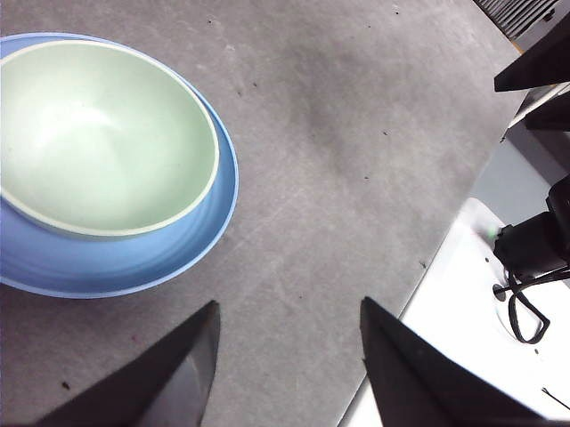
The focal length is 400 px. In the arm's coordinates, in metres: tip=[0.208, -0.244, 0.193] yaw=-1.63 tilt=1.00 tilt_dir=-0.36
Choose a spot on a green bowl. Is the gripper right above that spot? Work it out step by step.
Green bowl: pixel (109, 141)
Going straight down, the gripper lands at: (179, 397)
Error right in the image ≈ -0.080 m
Error up in the image ≈ 0.163 m
Image right, in the arm's axes = (cos(yaw), sin(yaw)) = (cos(-1.63), sin(-1.63)) = (-0.059, -0.998)
Image up, in the arm's axes = (-sin(yaw), cos(yaw)) = (0.998, -0.059)
Move = error right × image right + error up × image up = -0.080 × (-0.059, -0.998) + 0.163 × (0.998, -0.059) = (0.167, 0.070) m
Goal = tip + move = (0.208, -0.244) + (0.167, 0.070) = (0.375, -0.174) m
Length of the move = √(0.167² + 0.070²) = 0.181 m
Lined up (within 0.02 m)? 0.181 ≥ 0.02, so no
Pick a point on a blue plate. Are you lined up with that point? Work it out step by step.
Blue plate: pixel (46, 262)
Going straight down, the gripper lands at: (179, 397)
Error right in the image ≈ -0.090 m
Error up in the image ≈ 0.059 m
Image right, in the arm's axes = (cos(yaw), sin(yaw)) = (cos(-1.63), sin(-1.63)) = (-0.059, -0.998)
Image up, in the arm's axes = (-sin(yaw), cos(yaw)) = (0.998, -0.059)
Move = error right × image right + error up × image up = -0.090 × (-0.059, -0.998) + 0.059 × (0.998, -0.059) = (0.064, 0.086) m
Goal = tip + move = (0.208, -0.244) + (0.064, 0.086) = (0.272, -0.158) m
Length of the move = √(0.064² + 0.086²) = 0.107 m
Lined up (within 0.02 m)? 0.107 ≥ 0.02, so no
